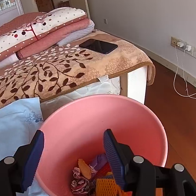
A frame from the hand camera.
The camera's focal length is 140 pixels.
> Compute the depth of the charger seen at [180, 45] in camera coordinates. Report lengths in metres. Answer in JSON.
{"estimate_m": 1.003}
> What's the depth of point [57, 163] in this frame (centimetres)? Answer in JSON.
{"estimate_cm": 28.1}
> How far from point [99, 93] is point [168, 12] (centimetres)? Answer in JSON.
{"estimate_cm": 107.7}
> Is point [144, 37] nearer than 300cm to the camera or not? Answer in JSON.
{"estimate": true}
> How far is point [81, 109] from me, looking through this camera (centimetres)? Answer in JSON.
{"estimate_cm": 30.6}
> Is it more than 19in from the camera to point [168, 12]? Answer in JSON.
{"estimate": true}
